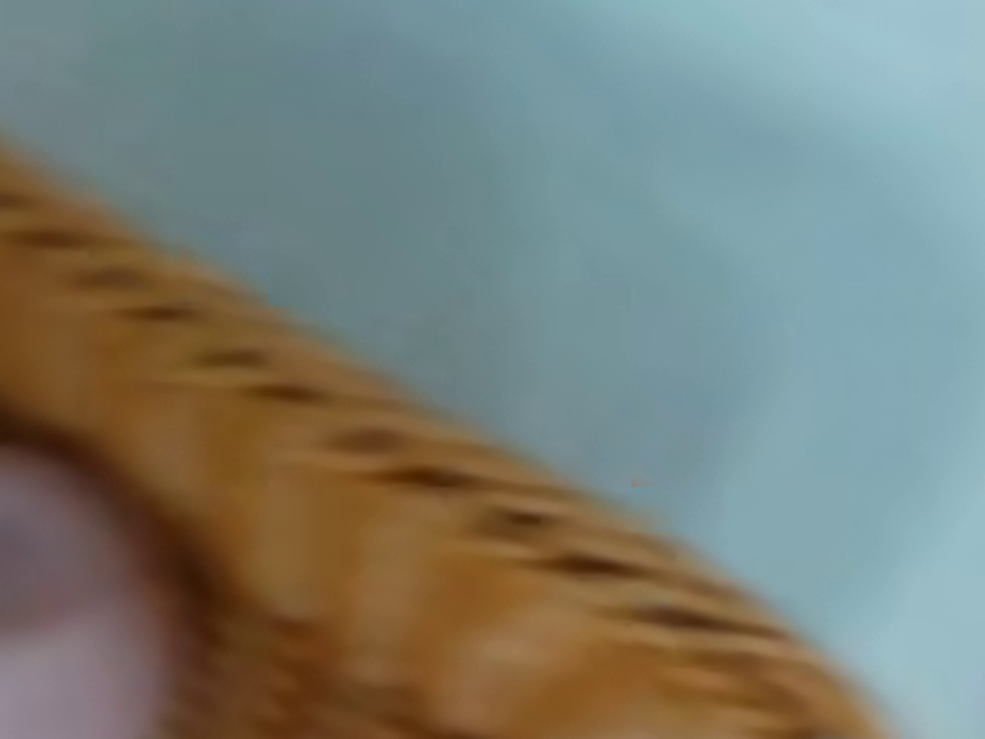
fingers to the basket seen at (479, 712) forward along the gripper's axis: 156 mm
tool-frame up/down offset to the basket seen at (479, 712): Down 121 mm
